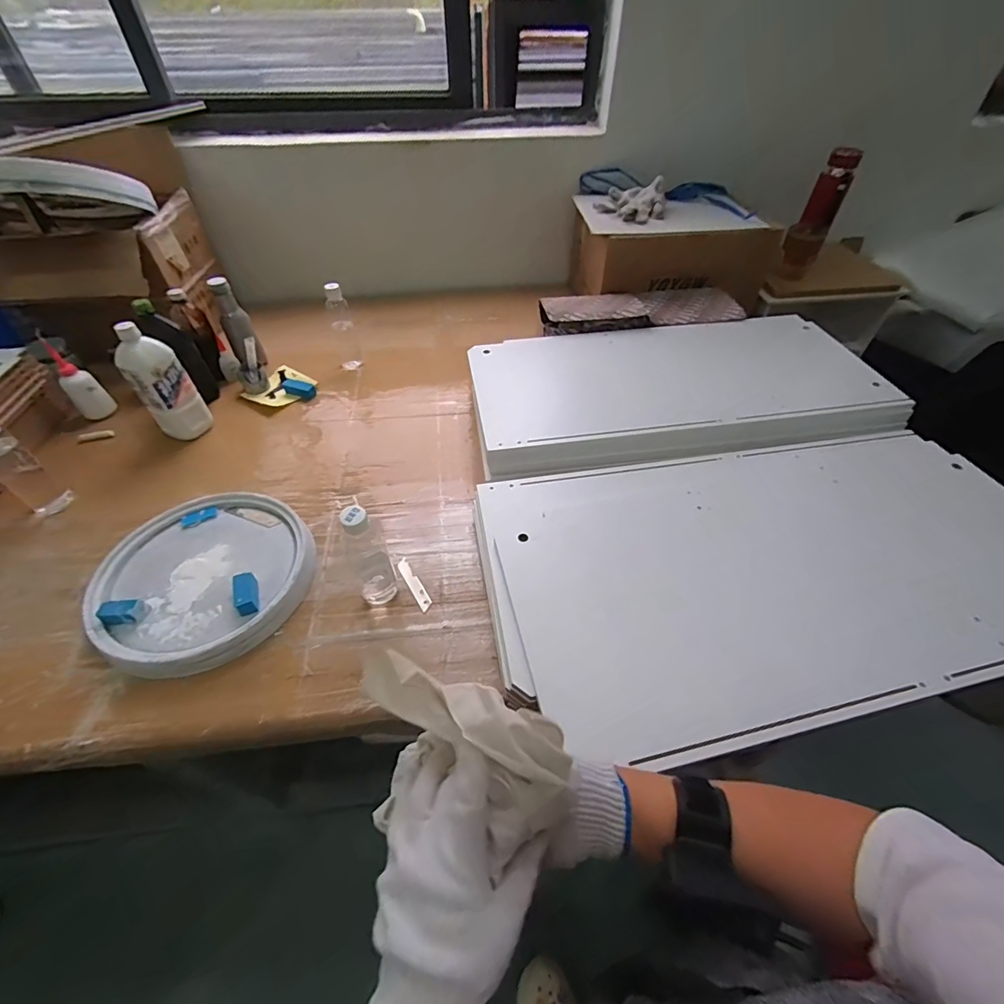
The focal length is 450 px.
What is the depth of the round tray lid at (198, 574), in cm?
67.5
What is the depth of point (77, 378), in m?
0.896
